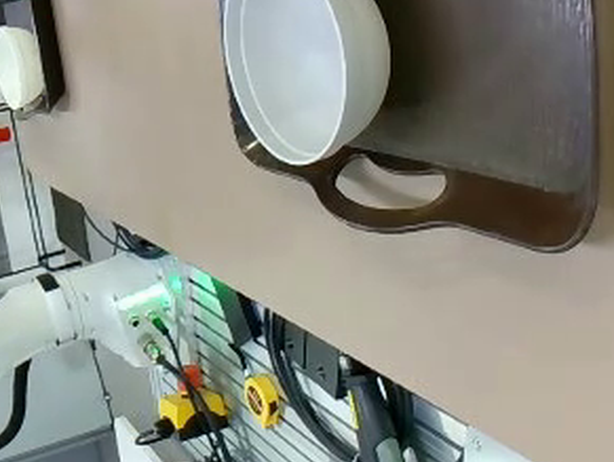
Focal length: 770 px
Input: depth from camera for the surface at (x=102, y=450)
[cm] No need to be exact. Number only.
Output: 504
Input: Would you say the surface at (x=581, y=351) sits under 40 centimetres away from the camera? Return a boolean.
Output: True
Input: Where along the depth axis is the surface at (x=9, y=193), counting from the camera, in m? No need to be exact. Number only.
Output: 4.22
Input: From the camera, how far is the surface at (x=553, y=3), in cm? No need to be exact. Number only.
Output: 30
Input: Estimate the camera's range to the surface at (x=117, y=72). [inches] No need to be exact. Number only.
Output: 29
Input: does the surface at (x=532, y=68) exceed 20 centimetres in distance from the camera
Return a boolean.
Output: True
